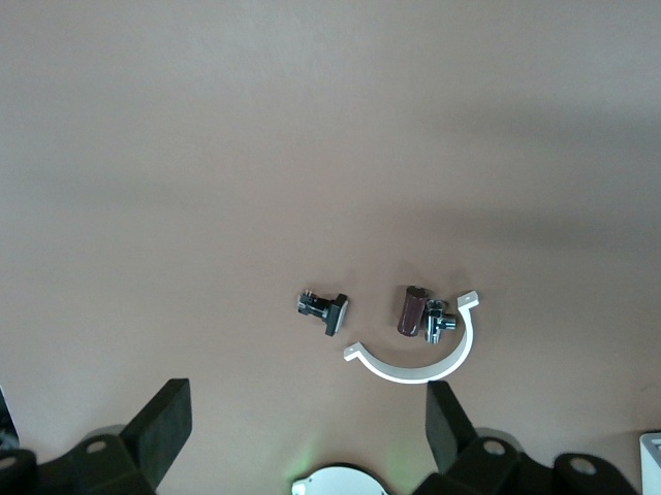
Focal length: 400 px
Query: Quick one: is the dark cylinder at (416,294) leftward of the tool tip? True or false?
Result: false
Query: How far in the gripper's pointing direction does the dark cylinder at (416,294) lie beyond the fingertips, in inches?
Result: Around 13.5 in forward.
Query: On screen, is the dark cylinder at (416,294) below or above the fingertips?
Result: In the picture, the dark cylinder at (416,294) is above the fingertips.
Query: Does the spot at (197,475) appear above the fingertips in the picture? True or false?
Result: False.
